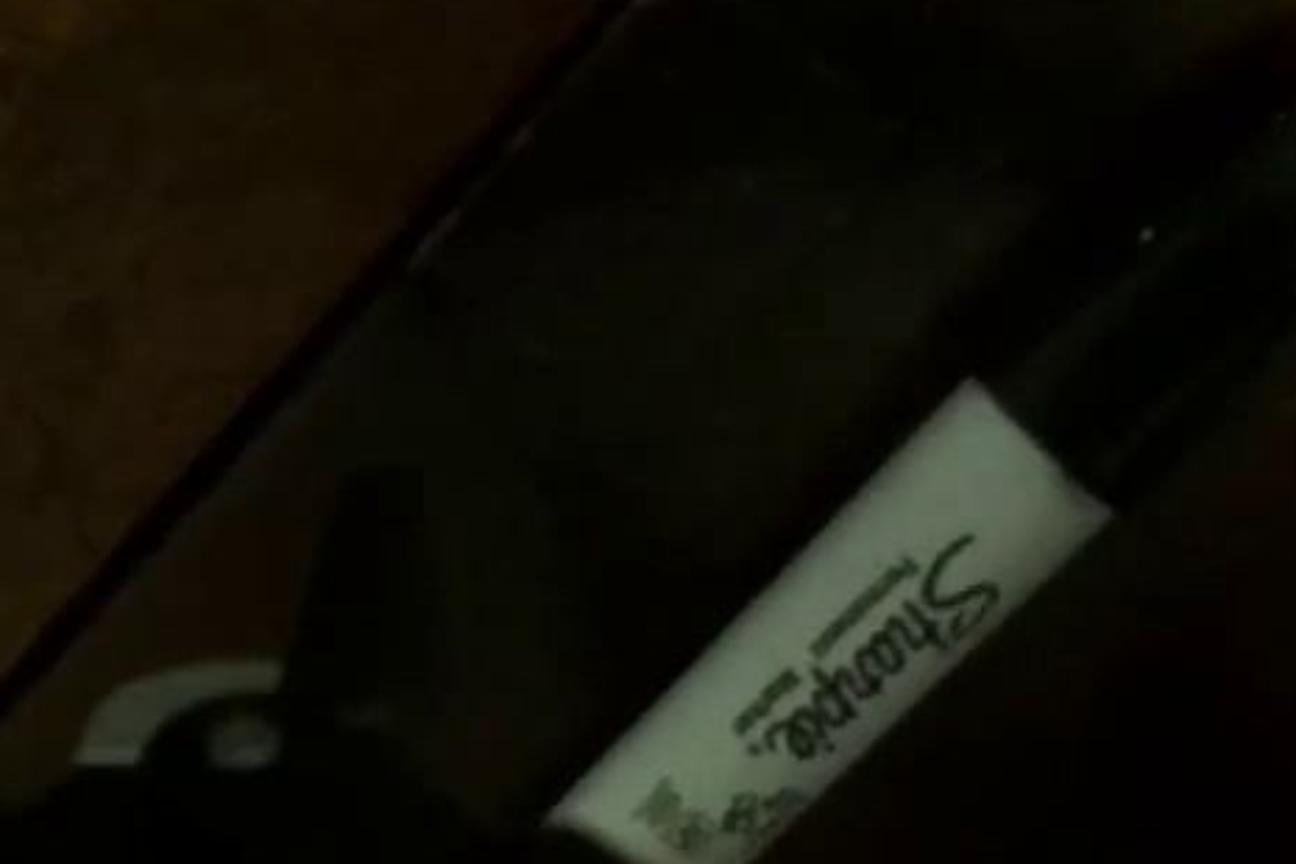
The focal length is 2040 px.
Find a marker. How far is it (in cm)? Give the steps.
Location: (1216, 238)
Opposite edges: (935, 411), (1082, 548)
Size in pixels = √((1082 − 935)² + (548 − 411)²) = 201 px
True size ≈ 2.2 cm
Distance from the camera = focal length × true size ÷ size in pixels = 2040 × 2.2 ÷ 201 = 22.3 cm
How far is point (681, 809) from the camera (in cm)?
23.1
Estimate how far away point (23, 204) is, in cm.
21.7
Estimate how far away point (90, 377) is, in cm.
22.2
